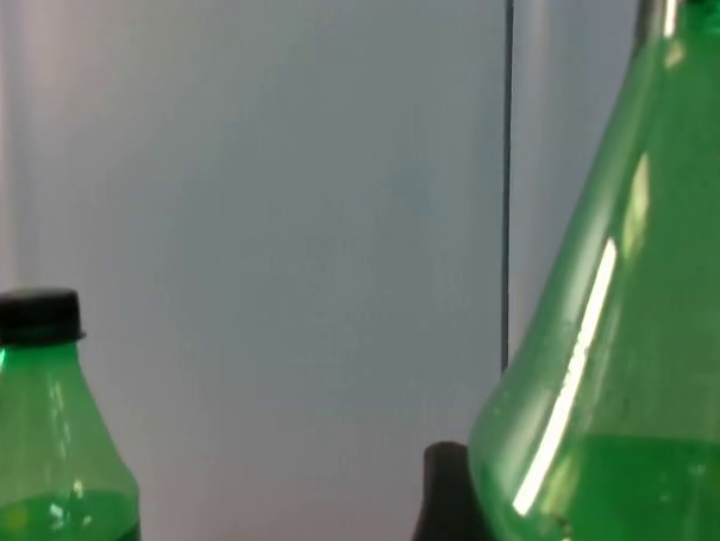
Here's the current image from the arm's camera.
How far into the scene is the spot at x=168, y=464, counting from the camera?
44.0 cm

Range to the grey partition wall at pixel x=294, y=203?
40.3 cm

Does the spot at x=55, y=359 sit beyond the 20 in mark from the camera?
No

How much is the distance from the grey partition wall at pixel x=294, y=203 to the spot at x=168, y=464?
17.9 cm

